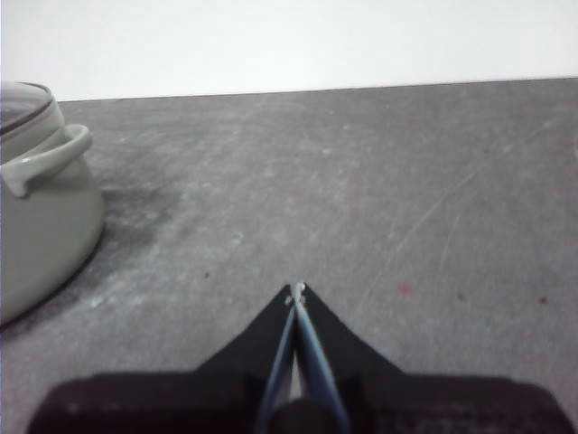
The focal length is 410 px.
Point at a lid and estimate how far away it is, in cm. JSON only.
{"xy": [23, 99], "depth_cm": 35.8}
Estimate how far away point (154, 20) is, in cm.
75.3
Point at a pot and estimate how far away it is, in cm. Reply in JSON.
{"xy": [52, 205], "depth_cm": 30.2}
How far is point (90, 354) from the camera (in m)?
0.280
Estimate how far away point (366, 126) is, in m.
0.579
